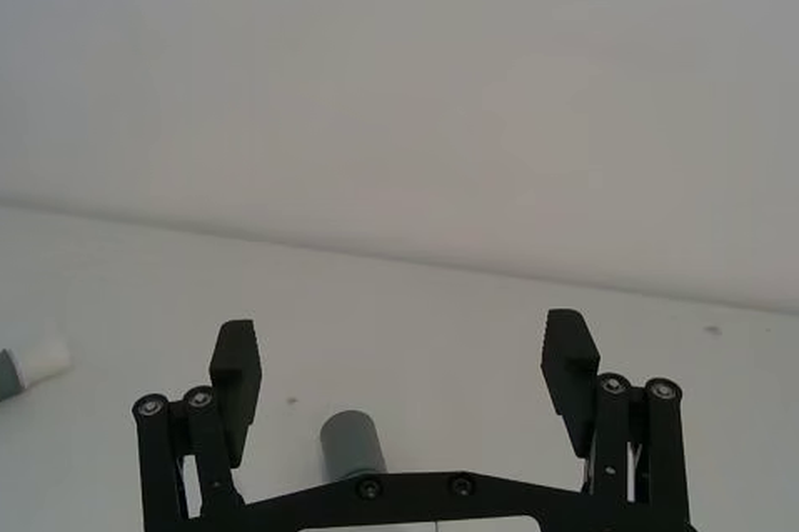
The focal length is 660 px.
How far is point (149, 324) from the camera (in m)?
0.402
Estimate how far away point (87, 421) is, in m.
0.334
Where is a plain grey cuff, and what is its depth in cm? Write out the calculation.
Location: (351, 446)
Edge pixels: (321, 450), (377, 438)
Apparent size = √((377 - 321)² + (450 - 438)²) = 57 px
Actual size ≈ 2.5 cm
Distance from the camera = focal length · actual size / apparent size = 660 · 2.5 / 57 = 28.9 cm
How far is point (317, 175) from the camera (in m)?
0.466
